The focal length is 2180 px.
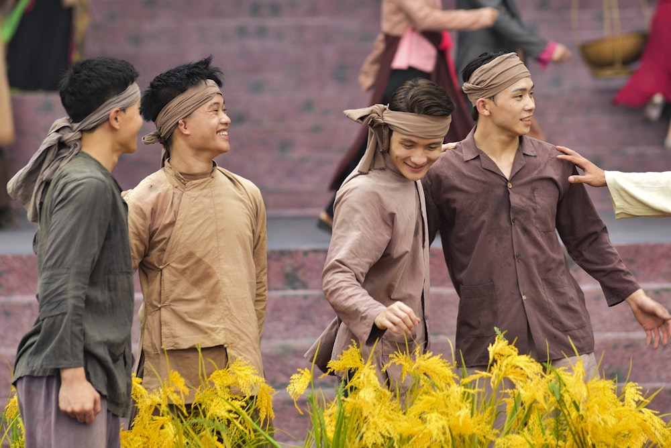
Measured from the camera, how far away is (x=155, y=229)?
7555mm

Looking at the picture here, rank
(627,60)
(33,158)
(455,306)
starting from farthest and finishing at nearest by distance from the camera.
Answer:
(627,60), (455,306), (33,158)

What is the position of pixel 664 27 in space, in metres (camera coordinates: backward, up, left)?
(-17.03, 1.53, -2.57)

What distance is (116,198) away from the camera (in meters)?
6.49

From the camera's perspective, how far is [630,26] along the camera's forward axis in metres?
19.9

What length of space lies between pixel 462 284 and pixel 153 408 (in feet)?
4.84

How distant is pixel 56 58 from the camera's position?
56.8ft

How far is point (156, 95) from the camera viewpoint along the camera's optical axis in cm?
780

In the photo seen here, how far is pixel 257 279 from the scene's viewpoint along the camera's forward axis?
810 centimetres

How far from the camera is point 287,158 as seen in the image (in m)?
17.1

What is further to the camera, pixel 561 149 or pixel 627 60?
pixel 627 60

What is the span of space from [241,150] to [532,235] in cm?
936

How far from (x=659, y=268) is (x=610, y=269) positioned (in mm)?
3808

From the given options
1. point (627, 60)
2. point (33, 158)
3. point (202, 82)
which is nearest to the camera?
point (33, 158)

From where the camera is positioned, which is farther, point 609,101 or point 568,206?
point 609,101

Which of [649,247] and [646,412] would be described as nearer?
[646,412]

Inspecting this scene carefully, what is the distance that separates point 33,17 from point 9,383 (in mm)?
6799

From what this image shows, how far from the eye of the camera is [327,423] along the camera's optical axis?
23.0 feet

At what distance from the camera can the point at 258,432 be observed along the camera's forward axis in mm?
7258

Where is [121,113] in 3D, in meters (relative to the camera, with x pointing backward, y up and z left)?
(-6.59, 0.33, 0.65)

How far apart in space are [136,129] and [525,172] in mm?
1879

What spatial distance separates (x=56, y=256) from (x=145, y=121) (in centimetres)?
181

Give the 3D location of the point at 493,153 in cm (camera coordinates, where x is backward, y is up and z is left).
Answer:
(-814, 26, -59)
